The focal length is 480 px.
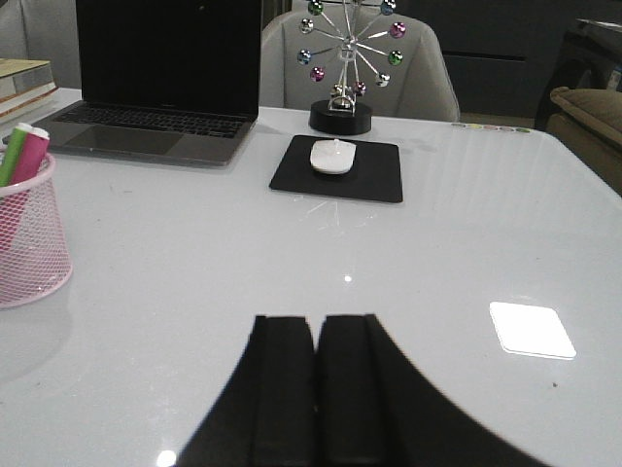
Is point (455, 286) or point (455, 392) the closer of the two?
point (455, 392)

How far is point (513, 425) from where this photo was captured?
0.302m

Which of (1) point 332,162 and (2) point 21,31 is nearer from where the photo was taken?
(1) point 332,162

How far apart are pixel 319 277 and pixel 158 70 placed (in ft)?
1.760

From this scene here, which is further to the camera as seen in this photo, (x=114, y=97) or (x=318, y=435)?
(x=114, y=97)

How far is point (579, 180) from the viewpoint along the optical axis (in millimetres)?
665

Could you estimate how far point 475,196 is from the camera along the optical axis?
0.599m

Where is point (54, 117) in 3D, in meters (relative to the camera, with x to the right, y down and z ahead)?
(-0.382, -0.158, 0.728)

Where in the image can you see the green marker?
[11,157]

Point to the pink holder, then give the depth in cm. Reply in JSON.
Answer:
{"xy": [27, 239], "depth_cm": 35.6}

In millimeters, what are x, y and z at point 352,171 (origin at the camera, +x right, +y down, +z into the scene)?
(59, -67, 636)

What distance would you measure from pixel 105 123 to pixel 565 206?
2.108 ft

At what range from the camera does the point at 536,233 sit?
0.522 m

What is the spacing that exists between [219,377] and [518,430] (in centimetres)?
19.3

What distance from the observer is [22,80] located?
739 millimetres

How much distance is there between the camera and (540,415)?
0.310m

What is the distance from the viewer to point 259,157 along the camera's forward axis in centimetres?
66.7

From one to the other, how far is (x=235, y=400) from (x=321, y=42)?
102.1 centimetres

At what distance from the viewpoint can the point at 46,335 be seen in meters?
0.346
